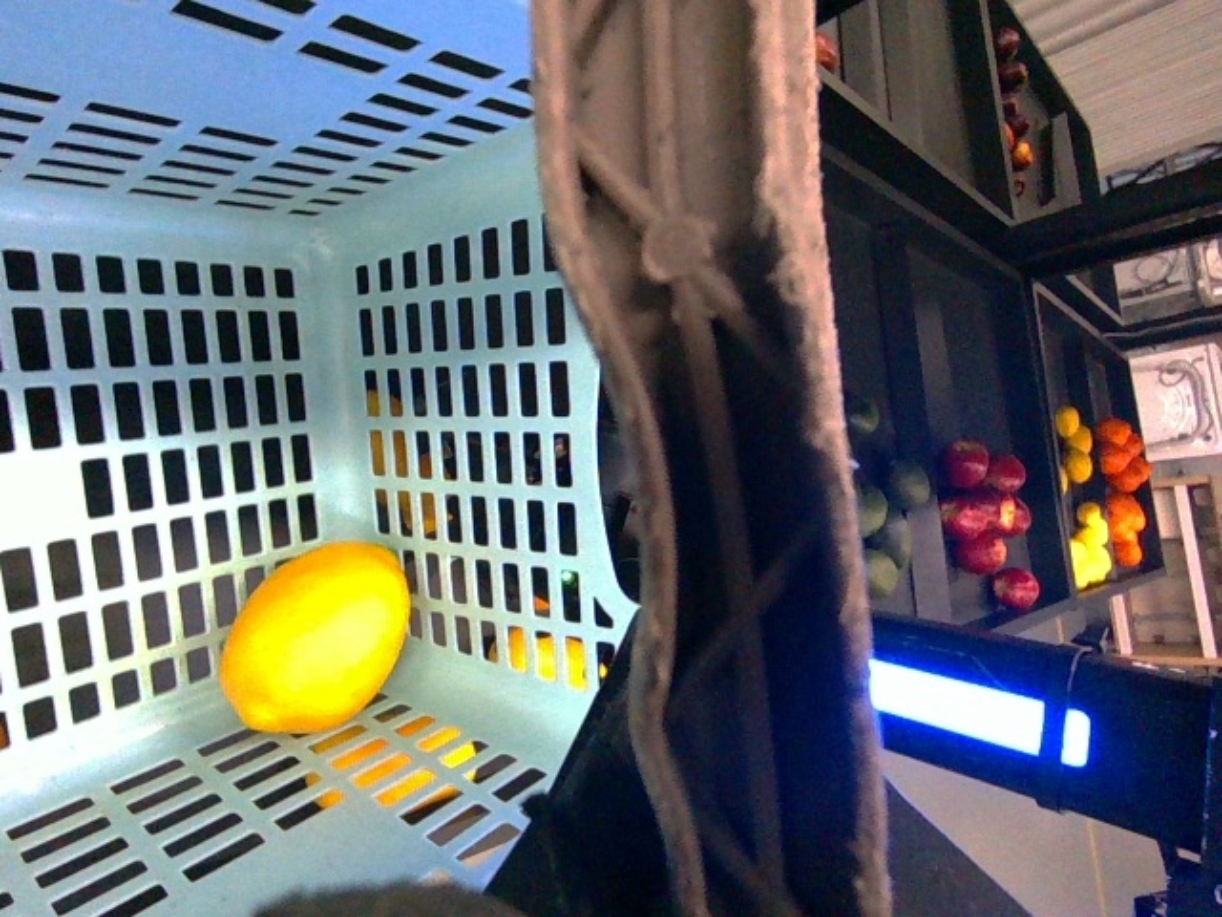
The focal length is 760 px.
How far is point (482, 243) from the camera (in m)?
0.279
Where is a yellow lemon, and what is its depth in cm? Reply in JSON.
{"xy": [316, 637], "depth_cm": 29.7}
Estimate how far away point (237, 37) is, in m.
0.182
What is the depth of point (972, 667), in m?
0.270
